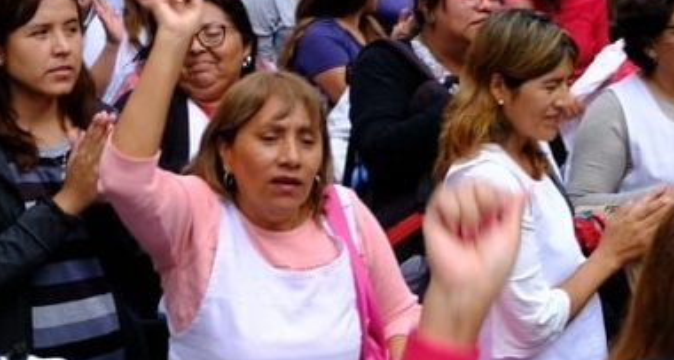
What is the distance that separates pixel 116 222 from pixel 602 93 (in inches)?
70.0

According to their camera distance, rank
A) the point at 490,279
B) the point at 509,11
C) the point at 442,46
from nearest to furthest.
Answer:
the point at 490,279
the point at 509,11
the point at 442,46

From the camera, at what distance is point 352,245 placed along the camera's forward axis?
3.66 metres

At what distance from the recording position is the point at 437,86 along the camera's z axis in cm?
453

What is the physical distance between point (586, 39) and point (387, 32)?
88cm

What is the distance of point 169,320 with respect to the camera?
11.7 feet

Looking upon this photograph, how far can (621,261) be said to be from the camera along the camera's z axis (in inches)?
154

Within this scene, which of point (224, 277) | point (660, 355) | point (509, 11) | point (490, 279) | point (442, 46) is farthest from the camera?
point (442, 46)

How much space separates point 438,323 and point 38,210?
157 cm

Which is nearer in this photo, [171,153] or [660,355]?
[660,355]

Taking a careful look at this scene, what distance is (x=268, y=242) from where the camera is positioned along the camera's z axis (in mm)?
3578

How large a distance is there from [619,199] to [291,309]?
5.00 feet

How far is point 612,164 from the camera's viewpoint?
482cm

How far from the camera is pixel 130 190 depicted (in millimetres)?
3344

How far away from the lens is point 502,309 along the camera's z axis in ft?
12.5

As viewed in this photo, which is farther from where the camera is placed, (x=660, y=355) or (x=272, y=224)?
(x=272, y=224)

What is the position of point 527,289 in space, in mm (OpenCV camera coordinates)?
(436, 251, 3764)

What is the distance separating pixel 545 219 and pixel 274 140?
0.75 m

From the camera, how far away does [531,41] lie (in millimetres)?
4068

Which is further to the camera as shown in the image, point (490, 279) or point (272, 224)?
point (272, 224)

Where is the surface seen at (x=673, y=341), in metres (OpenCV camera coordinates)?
(0.58, 0.28, 2.85)

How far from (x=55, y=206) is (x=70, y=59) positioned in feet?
1.53

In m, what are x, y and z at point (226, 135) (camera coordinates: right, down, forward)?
(-0.25, -0.10, 3.68)
